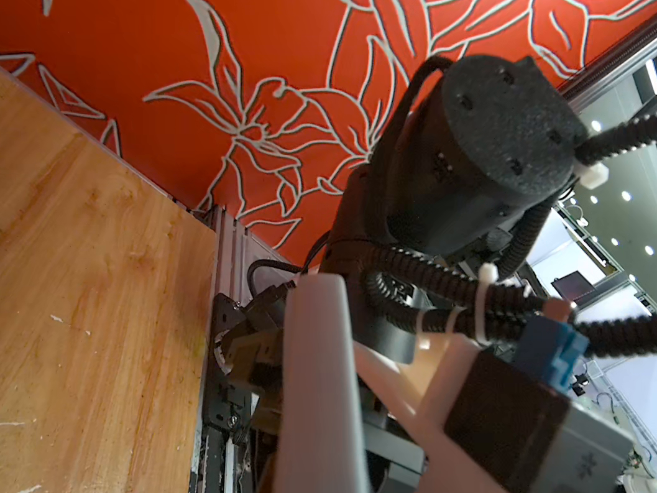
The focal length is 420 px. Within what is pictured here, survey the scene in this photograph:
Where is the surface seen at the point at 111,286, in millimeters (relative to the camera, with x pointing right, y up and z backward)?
(-258, -44, -483)

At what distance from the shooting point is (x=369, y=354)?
17.8 centimetres

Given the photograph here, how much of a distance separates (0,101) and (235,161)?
35.1 cm

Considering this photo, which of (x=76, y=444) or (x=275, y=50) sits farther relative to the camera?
(x=275, y=50)

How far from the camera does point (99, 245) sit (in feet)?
1.652

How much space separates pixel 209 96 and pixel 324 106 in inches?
7.62

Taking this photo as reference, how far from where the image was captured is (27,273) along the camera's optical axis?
0.406 meters

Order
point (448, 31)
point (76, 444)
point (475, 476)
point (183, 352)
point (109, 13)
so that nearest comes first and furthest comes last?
point (475, 476)
point (76, 444)
point (183, 352)
point (109, 13)
point (448, 31)

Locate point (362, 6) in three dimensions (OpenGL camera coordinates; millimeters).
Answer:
(50, 338, -625)

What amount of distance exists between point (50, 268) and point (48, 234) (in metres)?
0.043

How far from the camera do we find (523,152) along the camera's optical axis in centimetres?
15.7

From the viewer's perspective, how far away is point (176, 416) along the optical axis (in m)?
0.462

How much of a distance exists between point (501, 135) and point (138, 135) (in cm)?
67.5

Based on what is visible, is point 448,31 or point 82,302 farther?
point 448,31

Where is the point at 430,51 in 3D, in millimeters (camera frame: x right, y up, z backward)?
(163, 297, -684)

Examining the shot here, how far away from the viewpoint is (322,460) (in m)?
0.064

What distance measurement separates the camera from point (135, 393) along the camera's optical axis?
1.422ft

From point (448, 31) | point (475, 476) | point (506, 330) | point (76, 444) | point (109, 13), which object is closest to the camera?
point (475, 476)

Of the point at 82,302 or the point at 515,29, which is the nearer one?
the point at 82,302

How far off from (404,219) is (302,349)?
0.380ft

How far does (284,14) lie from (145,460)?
0.572 meters

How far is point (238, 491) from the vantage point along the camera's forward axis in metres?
0.480

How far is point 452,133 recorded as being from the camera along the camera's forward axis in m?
0.149
